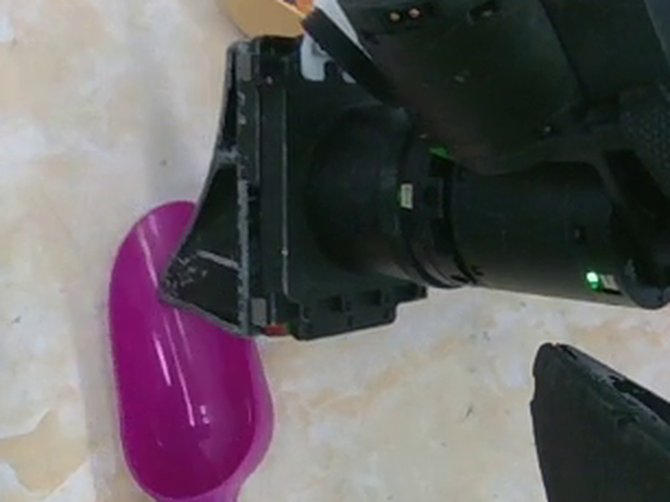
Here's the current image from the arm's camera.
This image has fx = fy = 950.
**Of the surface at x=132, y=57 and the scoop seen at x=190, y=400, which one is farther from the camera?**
the surface at x=132, y=57

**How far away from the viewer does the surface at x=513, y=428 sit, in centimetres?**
44.3 cm

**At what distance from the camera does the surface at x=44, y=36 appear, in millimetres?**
443 mm

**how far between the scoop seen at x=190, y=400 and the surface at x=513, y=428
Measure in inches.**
6.4 in

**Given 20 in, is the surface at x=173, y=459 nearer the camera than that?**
yes

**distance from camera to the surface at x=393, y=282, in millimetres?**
336 mm

